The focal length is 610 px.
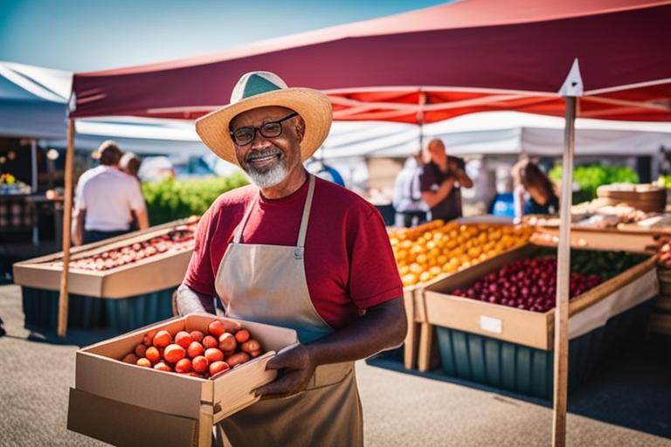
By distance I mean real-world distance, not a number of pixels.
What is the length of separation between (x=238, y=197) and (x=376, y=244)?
54cm

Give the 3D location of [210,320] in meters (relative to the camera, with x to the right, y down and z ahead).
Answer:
(-0.40, 0.31, 1.96)

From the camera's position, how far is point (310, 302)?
1898mm

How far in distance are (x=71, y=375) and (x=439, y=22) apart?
12.1ft

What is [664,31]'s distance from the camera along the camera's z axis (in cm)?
291

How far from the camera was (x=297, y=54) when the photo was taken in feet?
13.5

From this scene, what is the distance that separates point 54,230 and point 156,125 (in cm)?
341

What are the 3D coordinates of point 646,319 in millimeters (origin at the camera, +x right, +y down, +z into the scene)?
(2737, 851, 5410)

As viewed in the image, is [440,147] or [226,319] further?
[440,147]

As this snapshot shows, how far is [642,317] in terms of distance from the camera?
17.5 feet

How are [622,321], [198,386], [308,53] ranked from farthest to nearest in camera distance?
[622,321]
[308,53]
[198,386]

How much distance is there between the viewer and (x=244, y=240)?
2002 mm

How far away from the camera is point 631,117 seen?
640 centimetres

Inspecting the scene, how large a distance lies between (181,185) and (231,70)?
24.6 ft

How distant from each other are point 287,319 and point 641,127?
11.3 m

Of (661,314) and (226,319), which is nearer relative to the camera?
(226,319)

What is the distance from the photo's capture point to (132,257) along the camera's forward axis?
604 centimetres

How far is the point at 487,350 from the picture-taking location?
4504mm

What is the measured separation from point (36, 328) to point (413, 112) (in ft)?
15.4

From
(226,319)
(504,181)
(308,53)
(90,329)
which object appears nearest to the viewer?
(226,319)

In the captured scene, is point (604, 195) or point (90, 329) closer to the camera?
point (90, 329)

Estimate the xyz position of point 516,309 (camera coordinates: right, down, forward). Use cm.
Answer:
(125, 59, 423)

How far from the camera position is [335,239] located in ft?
6.11
